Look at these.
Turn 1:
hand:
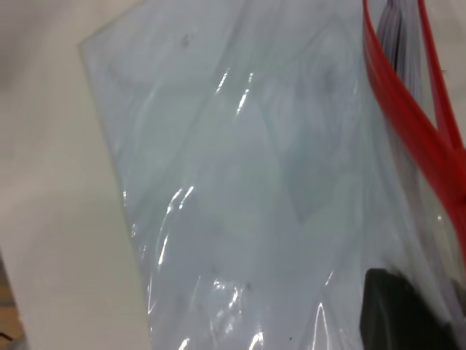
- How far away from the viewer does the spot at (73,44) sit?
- The spot at (73,44) has a depth from the camera of 35.2 centimetres.
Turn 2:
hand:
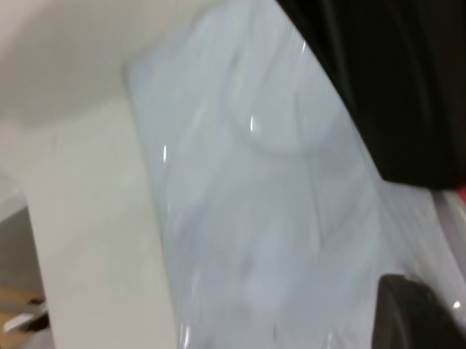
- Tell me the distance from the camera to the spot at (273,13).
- The estimated depth of the spot at (273,13) from the camera is 34.3 centimetres.
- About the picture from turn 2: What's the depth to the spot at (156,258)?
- From where the picture was taken, the spot at (156,258) is about 33.7 centimetres away.
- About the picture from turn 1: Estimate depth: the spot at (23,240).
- The range from the camera to the spot at (23,240) is 33.1 centimetres.
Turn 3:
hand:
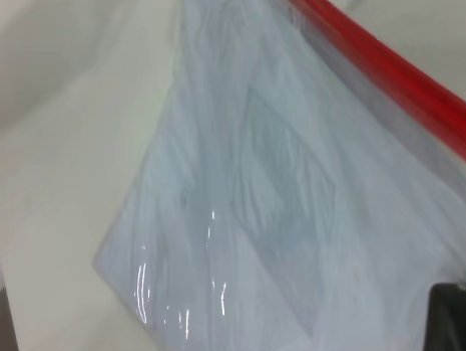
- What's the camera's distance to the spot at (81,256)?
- The spot at (81,256) sits 42.3 centimetres from the camera.
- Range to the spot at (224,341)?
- The z-distance from the camera to the spot at (224,341) is 33.7 centimetres.
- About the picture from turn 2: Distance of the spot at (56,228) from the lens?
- The spot at (56,228) sits 37.8 centimetres from the camera.
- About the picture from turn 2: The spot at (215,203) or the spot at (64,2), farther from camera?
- Measured from the camera, the farther of the spot at (215,203) and the spot at (64,2) is the spot at (64,2).
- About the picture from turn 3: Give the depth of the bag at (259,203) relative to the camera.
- The picture puts the bag at (259,203) at a depth of 34.9 centimetres.
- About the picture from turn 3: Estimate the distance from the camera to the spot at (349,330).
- The camera's distance to the spot at (349,330) comes out to 29.4 centimetres.
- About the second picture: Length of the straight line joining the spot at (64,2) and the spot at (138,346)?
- Measured in 3D, the distance from the spot at (64,2) to the spot at (138,346) is 28.0 centimetres.
